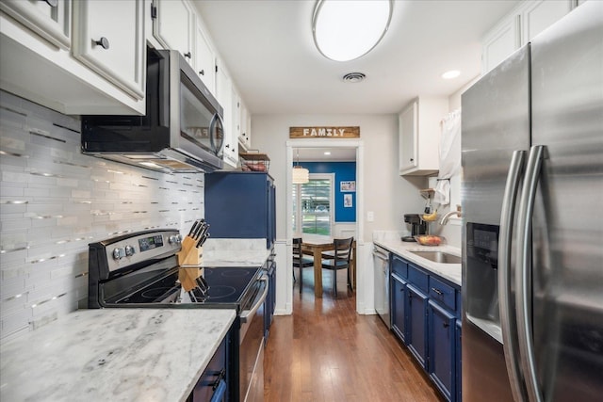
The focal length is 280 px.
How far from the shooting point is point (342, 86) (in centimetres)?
264

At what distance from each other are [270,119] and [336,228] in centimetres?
413

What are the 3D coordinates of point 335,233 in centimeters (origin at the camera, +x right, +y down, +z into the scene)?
(86, 82, 705)

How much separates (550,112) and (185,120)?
1230mm

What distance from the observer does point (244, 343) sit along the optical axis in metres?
1.22

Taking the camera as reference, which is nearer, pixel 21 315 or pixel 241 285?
pixel 21 315

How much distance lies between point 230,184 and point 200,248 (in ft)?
2.74

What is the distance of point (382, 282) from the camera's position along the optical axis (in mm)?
3100

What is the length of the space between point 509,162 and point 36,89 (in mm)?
1444

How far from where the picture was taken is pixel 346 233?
7.02 m

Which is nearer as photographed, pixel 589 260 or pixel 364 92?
pixel 589 260

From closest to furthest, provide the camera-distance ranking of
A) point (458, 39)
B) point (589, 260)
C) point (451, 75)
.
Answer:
point (589, 260), point (458, 39), point (451, 75)

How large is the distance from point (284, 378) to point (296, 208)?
5101mm

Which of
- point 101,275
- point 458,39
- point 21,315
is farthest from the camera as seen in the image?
point 458,39

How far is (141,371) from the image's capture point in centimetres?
69

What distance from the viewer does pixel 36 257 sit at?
0.93 metres

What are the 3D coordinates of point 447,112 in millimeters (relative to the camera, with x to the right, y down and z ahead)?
(1499, -912, 2900)

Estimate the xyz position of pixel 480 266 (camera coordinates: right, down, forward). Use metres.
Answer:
(0.66, 0.24, 1.04)

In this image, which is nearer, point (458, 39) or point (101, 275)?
point (101, 275)

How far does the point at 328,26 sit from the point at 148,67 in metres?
1.14

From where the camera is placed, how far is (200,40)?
64.8 inches

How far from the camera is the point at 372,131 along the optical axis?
346 centimetres

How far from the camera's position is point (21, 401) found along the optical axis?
594 millimetres
